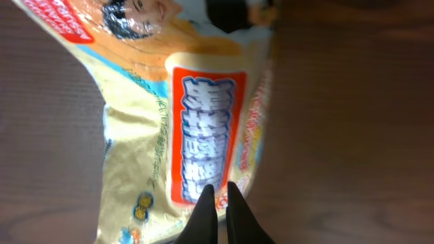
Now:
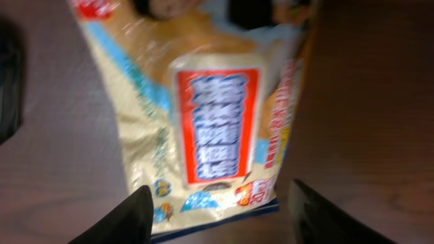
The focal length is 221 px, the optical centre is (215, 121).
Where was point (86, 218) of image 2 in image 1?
[64, 228]
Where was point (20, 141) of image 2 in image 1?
out of view
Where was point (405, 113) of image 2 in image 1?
[380, 131]
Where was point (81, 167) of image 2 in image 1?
[54, 181]
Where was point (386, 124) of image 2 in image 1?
[360, 142]
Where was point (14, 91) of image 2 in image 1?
out of view
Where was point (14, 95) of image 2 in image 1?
out of view
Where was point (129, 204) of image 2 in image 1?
on the gripper
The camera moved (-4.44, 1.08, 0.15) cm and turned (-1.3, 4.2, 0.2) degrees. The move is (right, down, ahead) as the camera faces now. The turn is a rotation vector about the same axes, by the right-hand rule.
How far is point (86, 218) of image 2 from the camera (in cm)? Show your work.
Same point in image 1: (64, 228)
Lens distortion: small
Without the rotation = (64, 228) rotated by (1.3, -4.2, -0.2) degrees = (41, 228)
Parallax in x = 41 - 86 = -45 px
Pixels from centre = 41 - 215 = -174 px
Depth = (focal length * move right - pixels from centre * move ahead) / parallax = (221 * (-4.44) - (-174) * 0.15) / (-45) = (-981.24 - (-26.1)) / (-45) = -955.14 / (-45) = 21.2 cm
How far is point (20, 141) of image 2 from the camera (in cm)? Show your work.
Same point in image 1: out of view, so can't triangulate
Depth ≈ 15.9 cm
